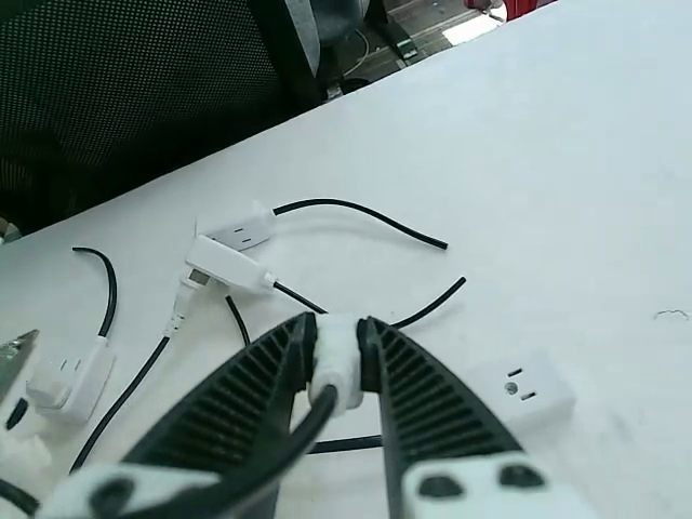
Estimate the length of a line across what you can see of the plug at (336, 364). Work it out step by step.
True size ≈ 1.2 cm
Endpoints: (313, 366), (360, 364)
Size in the image = √((360 - 313)² + (366 - 364)²) = 47 px
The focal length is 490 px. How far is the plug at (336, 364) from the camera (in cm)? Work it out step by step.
Distance = focal length · true size / size in the image = 490 · 1.2 / 47 = 12.5 cm
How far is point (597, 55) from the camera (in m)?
0.358
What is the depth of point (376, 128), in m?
0.386
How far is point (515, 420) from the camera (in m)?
0.232
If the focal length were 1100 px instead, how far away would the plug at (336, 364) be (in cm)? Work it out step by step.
Distance = focal length · true size / size in the image = 1100 · 1.2 / 47 = 28.1 cm
